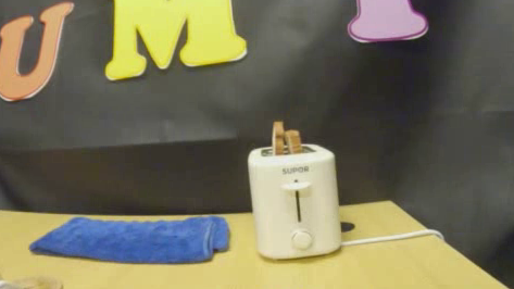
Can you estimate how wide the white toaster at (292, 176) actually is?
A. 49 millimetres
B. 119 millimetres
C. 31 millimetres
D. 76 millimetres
B
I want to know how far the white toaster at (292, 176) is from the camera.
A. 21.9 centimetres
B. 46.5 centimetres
B
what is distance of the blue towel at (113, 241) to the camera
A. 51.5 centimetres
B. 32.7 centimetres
A
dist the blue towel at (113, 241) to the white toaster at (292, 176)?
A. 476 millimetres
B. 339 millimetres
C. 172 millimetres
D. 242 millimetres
B
